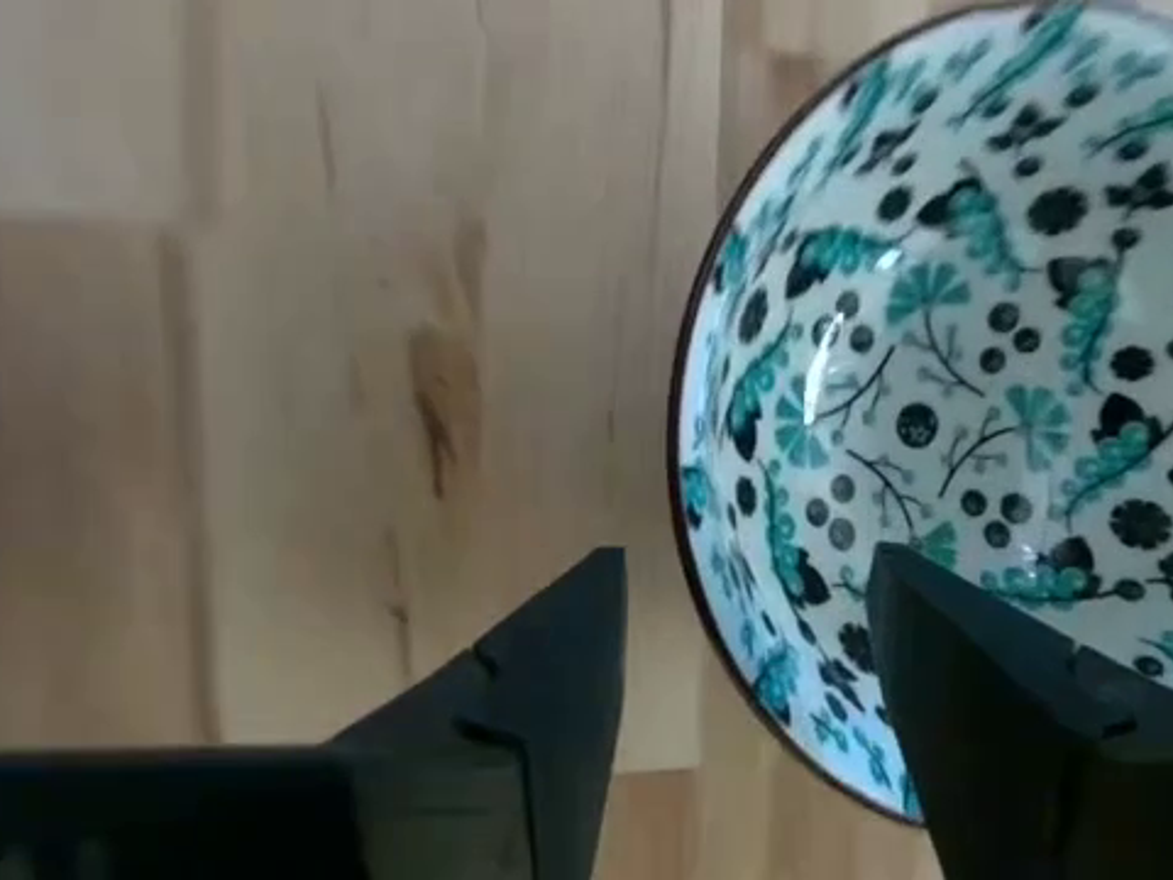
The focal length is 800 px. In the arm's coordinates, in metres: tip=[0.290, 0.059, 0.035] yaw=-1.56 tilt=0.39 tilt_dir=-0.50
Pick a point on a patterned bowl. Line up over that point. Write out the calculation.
Patterned bowl: pixel (1039, 355)
Where the gripper would land: (693, 540)
Offset right in the image ~ 0.064 m
Offset up in the image ~ 0.035 m
Image right, in the arm's axes = (cos(yaw), sin(yaw)) = (cos(-1.56), sin(-1.56)) = (0.011, -1.000)
Image up, in the arm's axes = (-sin(yaw), cos(yaw)) = (1.000, 0.011)
Move = offset right * image right + offset up * image up = 0.064 * (0.011, -1.000) + 0.035 * (1.000, 0.011) = (0.036, -0.064) m
Target = tip + move = (0.290, 0.059) + (0.036, -0.064) = (0.326, -0.005) m
Distance to move = sqrt(0.036**2 + (-0.064)**2) = 0.073 m
Already lined up (within 0.02 m)? 0.073 >= 0.02, so no
